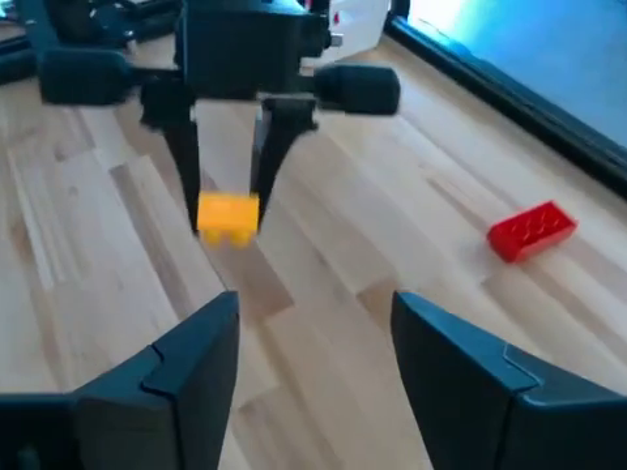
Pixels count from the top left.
Q: The red block located at (542, 226) lands on which side, left or right, if the image is flipped top-to-bottom?
A: Right.
Q: Seen from the camera, in which direction would pushing the red block located at (542, 226) sideways never bring it nearer to the yellow block located at (229, 210): left or right?
A: Right.
